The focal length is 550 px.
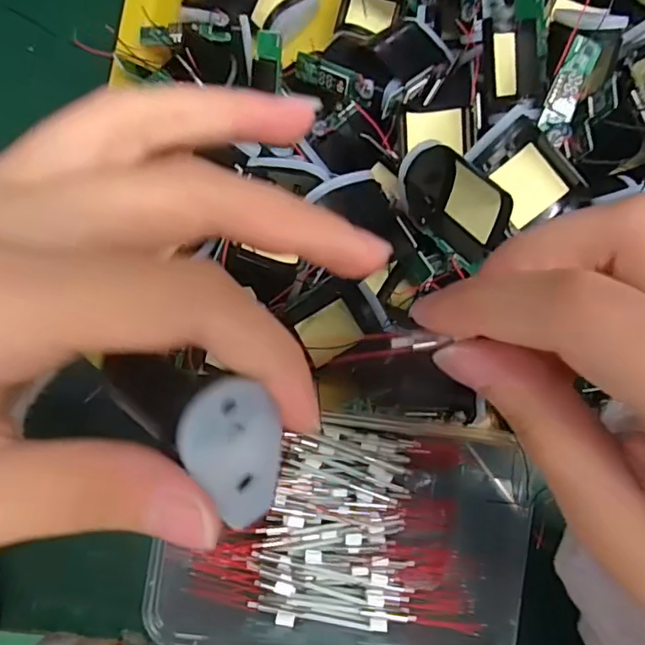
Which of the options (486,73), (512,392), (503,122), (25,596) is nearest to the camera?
(512,392)

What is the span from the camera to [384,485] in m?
0.282

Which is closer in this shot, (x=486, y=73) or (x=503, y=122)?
(x=503, y=122)

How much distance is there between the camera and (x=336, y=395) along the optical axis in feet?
0.852

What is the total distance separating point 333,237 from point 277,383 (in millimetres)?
36

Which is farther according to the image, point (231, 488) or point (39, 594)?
point (39, 594)

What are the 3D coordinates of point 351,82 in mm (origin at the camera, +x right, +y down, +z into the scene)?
(13, -110, 254)

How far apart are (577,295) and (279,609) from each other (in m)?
0.221

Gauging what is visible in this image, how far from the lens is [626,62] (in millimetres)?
243

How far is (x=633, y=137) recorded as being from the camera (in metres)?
0.240

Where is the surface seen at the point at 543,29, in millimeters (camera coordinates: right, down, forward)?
(95, -126, 239)

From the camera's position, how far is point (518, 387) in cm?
12.6

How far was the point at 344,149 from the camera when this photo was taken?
0.878 feet

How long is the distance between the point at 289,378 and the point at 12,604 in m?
0.260

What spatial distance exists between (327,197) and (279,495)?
5.97 inches

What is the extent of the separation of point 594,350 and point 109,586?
0.284 m

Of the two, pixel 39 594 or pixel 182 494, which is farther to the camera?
pixel 39 594

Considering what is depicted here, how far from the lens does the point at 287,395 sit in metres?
0.113

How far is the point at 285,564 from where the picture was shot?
0.874 ft

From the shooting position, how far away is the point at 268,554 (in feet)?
0.881

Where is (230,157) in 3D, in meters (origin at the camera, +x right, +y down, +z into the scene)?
(-0.040, -0.071, 0.238)

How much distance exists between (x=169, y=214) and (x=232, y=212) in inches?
0.52

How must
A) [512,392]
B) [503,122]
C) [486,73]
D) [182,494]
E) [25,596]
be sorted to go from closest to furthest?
1. [182,494]
2. [512,392]
3. [503,122]
4. [486,73]
5. [25,596]
